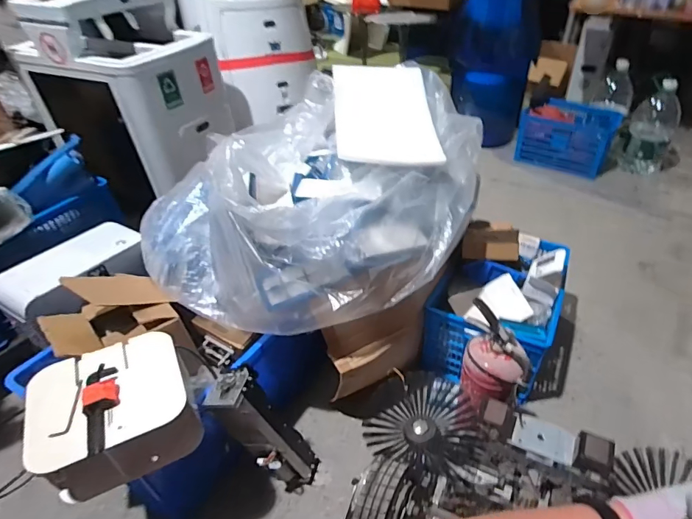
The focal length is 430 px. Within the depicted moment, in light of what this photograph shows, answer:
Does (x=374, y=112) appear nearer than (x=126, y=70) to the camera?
Yes

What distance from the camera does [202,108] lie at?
173.3cm

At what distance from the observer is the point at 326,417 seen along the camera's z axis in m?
1.20

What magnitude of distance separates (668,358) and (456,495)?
1.02 meters

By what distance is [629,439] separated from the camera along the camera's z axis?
3.416ft

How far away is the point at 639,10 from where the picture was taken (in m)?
2.09

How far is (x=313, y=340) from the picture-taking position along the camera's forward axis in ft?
4.17

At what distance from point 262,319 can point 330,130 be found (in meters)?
0.56

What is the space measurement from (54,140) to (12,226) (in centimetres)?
49.0

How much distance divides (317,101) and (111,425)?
0.94 m

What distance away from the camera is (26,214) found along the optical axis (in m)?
1.35

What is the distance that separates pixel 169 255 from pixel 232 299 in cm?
21.7

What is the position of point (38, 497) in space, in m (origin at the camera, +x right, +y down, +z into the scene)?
(-0.748, 0.594, 1.142)

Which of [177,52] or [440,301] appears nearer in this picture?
[440,301]

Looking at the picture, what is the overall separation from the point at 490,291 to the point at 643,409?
55.6 cm

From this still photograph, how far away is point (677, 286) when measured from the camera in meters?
1.43

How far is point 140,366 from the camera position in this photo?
2.854 feet

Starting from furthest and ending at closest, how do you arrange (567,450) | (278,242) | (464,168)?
(464,168), (278,242), (567,450)

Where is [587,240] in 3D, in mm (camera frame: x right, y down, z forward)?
(1118, -88, 1844)

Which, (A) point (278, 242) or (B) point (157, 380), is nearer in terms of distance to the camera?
(B) point (157, 380)

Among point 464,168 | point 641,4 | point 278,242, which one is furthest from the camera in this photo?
point 641,4

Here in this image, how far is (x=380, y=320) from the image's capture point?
107.3cm

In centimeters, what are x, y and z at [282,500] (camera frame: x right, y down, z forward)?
(-14.8, 58.4, 102.4)
